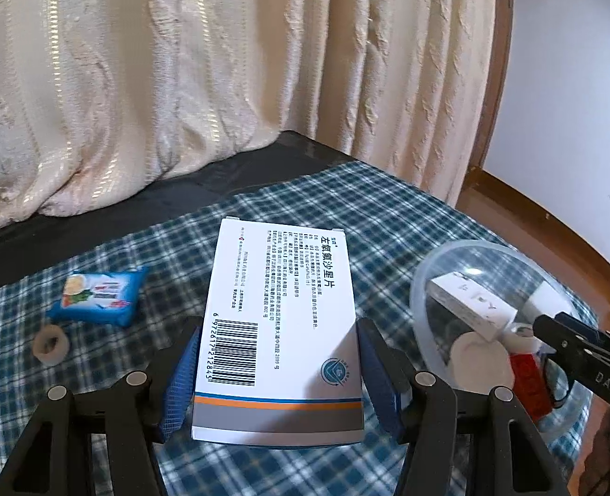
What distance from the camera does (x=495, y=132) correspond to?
6.344 feet

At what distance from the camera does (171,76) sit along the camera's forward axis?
280 millimetres

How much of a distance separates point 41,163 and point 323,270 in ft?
1.40

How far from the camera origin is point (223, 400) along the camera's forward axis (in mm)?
87

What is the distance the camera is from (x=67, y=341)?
6.94 inches

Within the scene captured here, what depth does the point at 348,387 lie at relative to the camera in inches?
3.91

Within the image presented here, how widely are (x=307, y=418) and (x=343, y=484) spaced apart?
10.3 cm

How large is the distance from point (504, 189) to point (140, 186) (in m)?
2.69

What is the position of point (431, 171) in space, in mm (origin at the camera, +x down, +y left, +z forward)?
(-323, -549, 1128)

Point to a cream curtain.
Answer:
(186, 69)

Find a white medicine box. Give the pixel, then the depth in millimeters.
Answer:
(279, 318), 111 millimeters

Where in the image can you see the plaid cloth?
(232,489)

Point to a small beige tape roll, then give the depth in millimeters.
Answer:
(52,345), 165 millimeters

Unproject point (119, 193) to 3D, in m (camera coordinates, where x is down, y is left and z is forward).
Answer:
(-0.076, 0.255, 0.335)

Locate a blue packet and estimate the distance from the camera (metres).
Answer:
[98,297], 0.200 metres

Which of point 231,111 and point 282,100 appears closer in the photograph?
point 231,111

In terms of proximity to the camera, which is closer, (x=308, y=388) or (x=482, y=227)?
(x=308, y=388)

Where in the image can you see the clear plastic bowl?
[465, 253]

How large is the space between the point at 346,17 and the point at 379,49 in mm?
132

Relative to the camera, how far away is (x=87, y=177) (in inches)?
12.51

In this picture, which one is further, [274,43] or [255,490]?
[274,43]

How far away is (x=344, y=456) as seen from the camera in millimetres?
151

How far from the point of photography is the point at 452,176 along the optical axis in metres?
1.22
